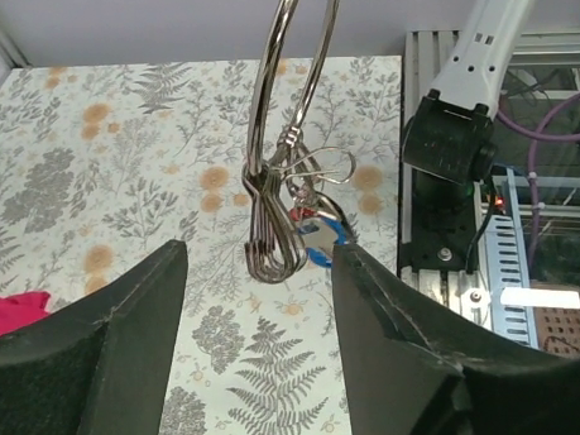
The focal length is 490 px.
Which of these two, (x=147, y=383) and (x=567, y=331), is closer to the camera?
(x=147, y=383)

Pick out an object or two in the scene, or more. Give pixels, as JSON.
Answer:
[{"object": "keyring", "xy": [288, 46]}]

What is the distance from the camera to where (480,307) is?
1.695ft

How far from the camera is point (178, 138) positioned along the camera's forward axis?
0.714 metres

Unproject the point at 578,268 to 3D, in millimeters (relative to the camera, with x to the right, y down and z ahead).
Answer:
(302, 53, 529)

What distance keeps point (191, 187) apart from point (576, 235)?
18.28 inches

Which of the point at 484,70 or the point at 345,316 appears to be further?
the point at 484,70

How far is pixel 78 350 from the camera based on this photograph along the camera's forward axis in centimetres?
6.9

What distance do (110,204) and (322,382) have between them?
14.62 inches

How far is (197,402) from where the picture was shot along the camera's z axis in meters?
0.503

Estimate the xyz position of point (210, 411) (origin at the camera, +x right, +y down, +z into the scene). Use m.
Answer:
(-0.080, 0.194, 0.497)

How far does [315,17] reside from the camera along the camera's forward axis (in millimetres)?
759

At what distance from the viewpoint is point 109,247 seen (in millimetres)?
625

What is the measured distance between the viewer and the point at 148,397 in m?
0.107

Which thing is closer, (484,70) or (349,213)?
(484,70)

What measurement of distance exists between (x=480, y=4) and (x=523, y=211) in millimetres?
243

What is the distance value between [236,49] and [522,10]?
1.641 ft

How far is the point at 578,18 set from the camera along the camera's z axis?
2.343 ft
